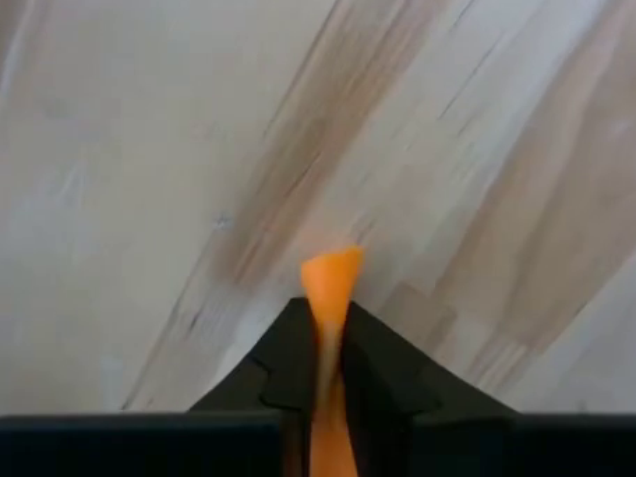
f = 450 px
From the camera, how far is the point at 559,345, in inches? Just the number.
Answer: 4.1
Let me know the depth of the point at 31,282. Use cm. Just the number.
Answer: 9.3
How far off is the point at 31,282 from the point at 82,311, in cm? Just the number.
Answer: 1.3
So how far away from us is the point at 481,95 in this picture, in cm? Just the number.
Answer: 8.1
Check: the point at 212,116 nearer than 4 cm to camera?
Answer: no
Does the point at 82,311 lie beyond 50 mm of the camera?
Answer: yes
